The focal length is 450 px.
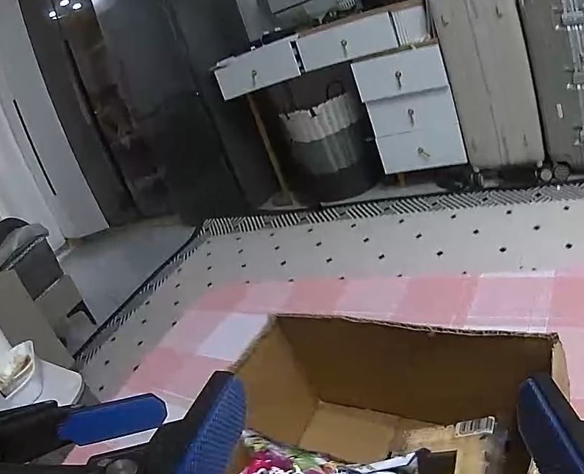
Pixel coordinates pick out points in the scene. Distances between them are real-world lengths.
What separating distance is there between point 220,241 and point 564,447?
2459mm

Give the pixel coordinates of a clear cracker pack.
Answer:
[457,456]

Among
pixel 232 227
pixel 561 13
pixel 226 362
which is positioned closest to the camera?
pixel 226 362

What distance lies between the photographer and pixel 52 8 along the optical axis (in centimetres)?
263.2

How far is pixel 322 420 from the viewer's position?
0.368 m

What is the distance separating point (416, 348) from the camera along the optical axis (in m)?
0.284

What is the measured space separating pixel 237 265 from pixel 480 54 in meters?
1.431

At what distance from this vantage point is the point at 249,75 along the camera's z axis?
216.2 centimetres

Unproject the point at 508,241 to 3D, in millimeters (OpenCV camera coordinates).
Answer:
(761, 11, 1467)

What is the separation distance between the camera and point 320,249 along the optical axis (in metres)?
1.965

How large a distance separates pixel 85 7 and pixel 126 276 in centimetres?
177.7

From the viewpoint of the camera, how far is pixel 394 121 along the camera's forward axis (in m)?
1.973

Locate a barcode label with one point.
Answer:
(475, 425)

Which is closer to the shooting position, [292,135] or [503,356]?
[503,356]

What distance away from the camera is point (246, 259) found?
2157mm

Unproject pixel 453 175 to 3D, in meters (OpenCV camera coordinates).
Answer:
(0.746, -0.295, 2.005)

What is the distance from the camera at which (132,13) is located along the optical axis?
2.231m

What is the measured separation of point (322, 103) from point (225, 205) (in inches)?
33.24

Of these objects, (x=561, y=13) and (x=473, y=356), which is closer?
(x=473, y=356)
